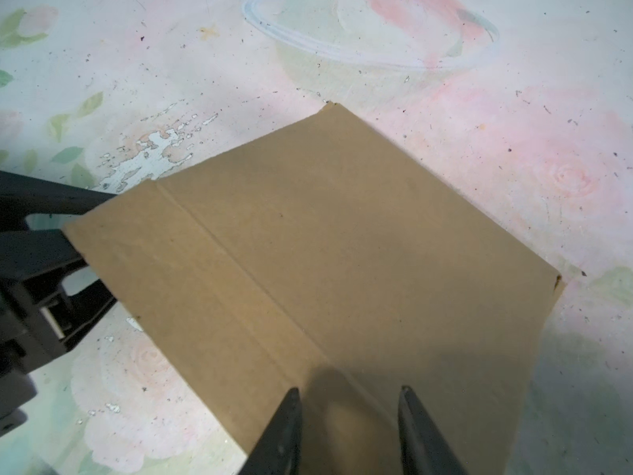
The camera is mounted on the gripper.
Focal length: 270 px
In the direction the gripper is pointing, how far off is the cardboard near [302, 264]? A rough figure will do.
0.05 meters

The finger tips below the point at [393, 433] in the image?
No

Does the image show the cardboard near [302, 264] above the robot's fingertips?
Yes

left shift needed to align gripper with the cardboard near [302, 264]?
Yes

